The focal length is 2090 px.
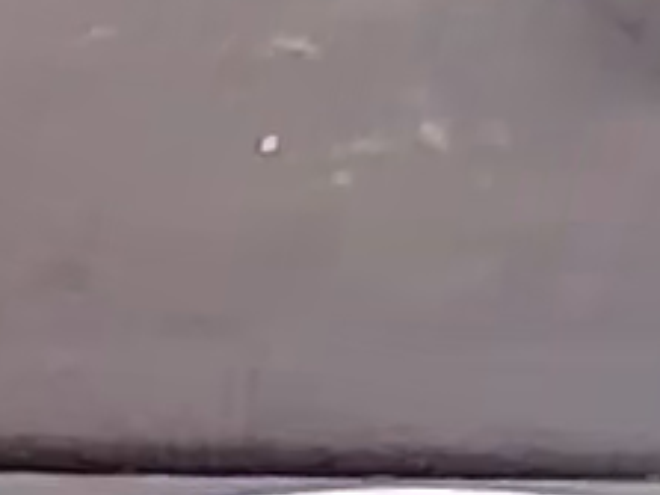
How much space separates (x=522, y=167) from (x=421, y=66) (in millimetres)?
26

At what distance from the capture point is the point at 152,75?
372mm

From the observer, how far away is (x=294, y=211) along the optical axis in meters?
0.361

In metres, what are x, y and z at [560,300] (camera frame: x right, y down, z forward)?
(0.039, 0.009, 0.358)

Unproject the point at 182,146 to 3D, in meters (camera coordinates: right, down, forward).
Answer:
(-0.026, -0.018, 0.364)

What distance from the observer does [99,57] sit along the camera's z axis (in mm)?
373

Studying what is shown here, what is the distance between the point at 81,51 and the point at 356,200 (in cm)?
5.7

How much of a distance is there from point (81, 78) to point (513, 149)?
3.08 inches

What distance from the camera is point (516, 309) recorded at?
1.168 feet

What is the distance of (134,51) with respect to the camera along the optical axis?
0.375 meters

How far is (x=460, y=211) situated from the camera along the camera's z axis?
36.8 centimetres

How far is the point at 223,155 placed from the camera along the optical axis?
0.365m

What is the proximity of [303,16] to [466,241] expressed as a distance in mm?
54

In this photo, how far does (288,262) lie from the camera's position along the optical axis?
0.356 m

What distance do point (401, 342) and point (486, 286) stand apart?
0.020 metres

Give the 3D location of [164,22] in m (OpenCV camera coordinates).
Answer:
(-0.030, -0.041, 0.380)

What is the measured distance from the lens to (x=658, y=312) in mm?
362

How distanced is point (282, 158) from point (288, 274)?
2.4 cm
